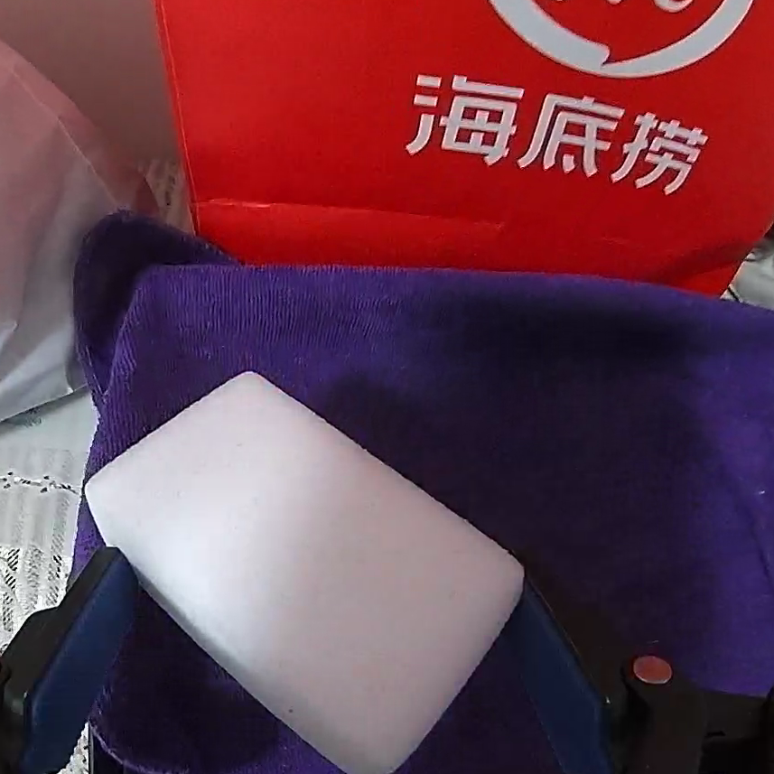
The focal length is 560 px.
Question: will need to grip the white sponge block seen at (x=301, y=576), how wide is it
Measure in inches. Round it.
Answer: 2 in.

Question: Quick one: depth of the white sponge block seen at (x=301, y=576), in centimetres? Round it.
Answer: 9 cm.

